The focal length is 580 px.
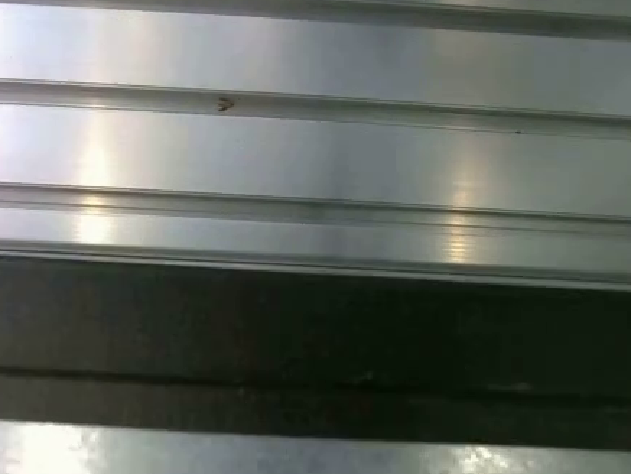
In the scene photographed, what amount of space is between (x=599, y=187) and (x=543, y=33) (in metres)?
0.064

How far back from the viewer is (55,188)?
8.38 inches

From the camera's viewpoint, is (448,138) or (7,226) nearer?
(7,226)

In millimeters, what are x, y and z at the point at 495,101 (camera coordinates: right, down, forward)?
(69, -52, 234)

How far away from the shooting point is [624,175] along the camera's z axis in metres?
0.239

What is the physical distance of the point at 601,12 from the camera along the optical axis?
0.794 feet

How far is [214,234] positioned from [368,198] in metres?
0.062

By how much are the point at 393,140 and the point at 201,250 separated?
86 millimetres

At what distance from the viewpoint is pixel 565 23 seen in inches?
9.46

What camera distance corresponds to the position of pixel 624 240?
239mm

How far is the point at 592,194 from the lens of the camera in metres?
0.238

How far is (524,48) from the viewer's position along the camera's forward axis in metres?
0.237

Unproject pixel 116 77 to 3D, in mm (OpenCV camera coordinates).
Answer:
(-77, -62, 218)

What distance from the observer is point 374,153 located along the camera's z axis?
0.753ft

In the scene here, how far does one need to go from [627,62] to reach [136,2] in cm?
19.3

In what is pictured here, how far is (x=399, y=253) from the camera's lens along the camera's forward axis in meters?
0.228

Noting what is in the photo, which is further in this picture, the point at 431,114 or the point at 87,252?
the point at 431,114

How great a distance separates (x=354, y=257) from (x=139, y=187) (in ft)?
0.287

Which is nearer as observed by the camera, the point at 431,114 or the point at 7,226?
the point at 7,226

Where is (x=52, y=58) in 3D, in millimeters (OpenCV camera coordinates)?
(-101, -69, 215)

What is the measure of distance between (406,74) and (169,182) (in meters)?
0.101
